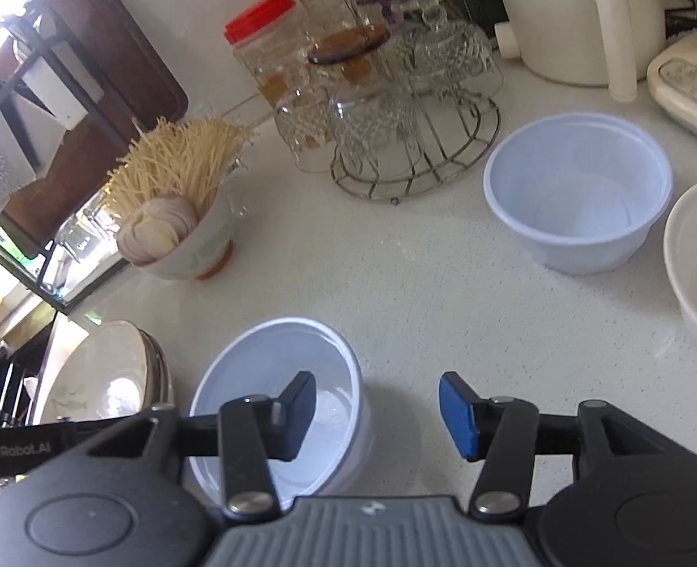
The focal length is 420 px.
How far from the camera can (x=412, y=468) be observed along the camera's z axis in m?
0.21

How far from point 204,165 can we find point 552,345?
321 mm

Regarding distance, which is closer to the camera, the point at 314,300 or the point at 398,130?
the point at 398,130

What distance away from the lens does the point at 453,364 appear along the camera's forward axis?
0.785ft

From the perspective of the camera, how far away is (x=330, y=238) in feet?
1.17

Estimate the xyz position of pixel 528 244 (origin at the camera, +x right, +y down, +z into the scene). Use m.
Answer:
(0.103, -0.023, 0.224)

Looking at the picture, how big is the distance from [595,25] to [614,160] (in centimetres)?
13.6

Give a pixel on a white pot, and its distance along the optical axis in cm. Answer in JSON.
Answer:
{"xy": [568, 4], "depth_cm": 25.6}

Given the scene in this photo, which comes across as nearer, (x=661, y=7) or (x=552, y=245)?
(x=552, y=245)

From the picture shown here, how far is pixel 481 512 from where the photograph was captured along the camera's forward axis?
5.3cm

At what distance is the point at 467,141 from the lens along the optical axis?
1.131ft

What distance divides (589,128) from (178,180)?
0.35 m

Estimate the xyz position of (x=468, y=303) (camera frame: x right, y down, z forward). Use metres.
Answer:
(0.076, 0.013, 0.258)

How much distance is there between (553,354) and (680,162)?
0.19 metres

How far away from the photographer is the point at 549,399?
0.653ft

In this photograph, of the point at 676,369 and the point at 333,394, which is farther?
the point at 333,394

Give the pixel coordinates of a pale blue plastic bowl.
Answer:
(279, 379)

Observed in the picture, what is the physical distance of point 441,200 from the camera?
1.054 ft

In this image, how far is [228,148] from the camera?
1.212 feet
